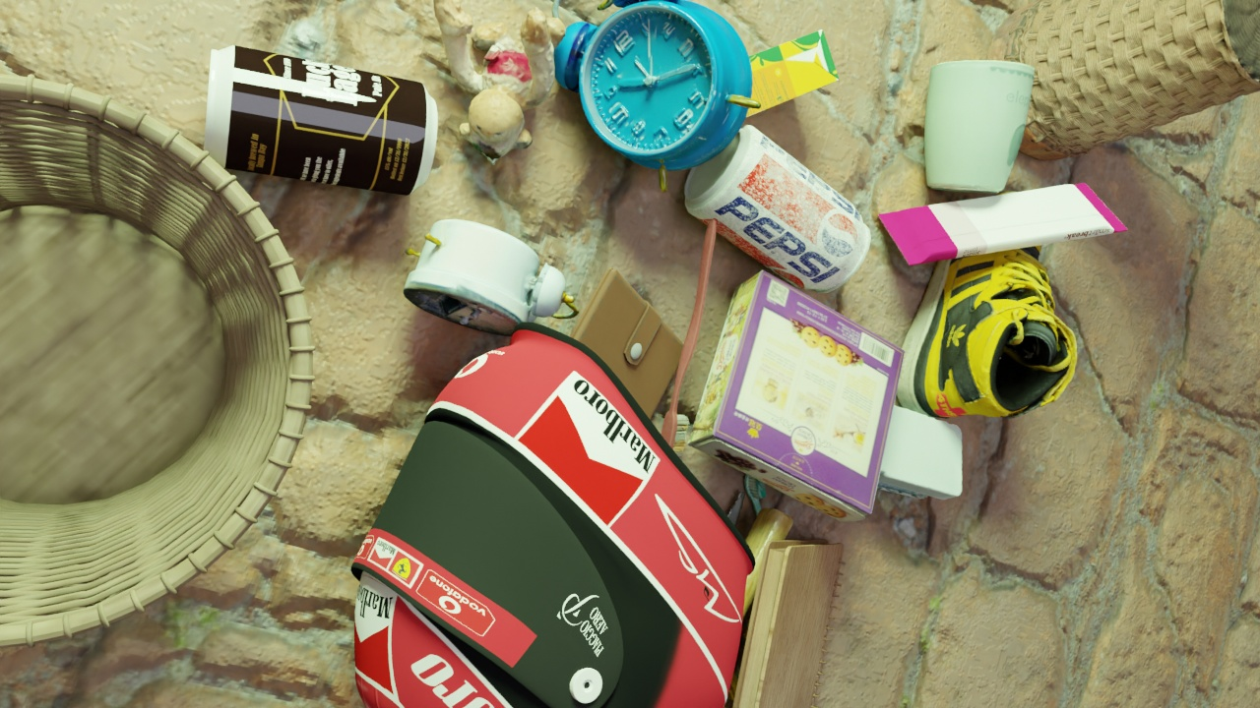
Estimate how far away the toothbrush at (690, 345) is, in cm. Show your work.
Edges: (714, 220), (666, 442)
Actual span across the view ≈ 17.1 cm
Apparent span = √((714 - 666)² + (442 - 220)²) = 227 px
Focal length ≈ 900 px
Distance = focal length × actual span / apparent span = 900 × 17.1 / 227 = 67.8 cm
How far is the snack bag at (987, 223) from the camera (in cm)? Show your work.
Edges: (891, 239), (1108, 206)
Actual span across the view ≈ 18.9 cm
Apparent span = √((1108 - 891)² + (239 - 206)²) = 219 px
Distance = focal length × actual span / apparent span = 900 × 18.9 / 219 = 77.7 cm
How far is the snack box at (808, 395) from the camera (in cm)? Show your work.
Edges: (715, 352), (886, 438)
Actual span across the view ≈ 14.6 cm
Apparent span = √((886 - 715)² + (438 - 352)²) = 191 px
Distance = focal length × actual span / apparent span = 900 × 14.6 / 191 = 68.8 cm
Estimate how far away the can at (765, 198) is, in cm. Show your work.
Edges: (698, 165), (848, 280)
Actual span across the view ≈ 14.6 cm
Apparent span = √((848 - 698)² + (280 - 165)²) = 189 px
Distance = focal length × actual span / apparent span = 900 × 14.6 / 189 = 69.5 cm
